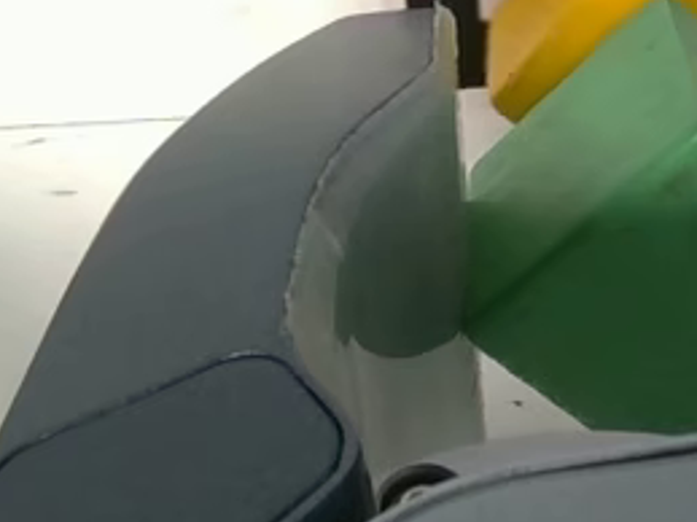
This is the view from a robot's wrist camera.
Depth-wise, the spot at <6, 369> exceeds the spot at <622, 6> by eighteen centimetres.
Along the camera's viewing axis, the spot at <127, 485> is seven centimetres out.
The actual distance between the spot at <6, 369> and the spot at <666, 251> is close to twenty-six centimetres.
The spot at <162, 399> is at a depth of eight centimetres.
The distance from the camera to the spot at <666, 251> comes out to twelve centimetres.
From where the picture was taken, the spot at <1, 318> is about thirty-three centimetres away.
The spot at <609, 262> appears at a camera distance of twelve centimetres.
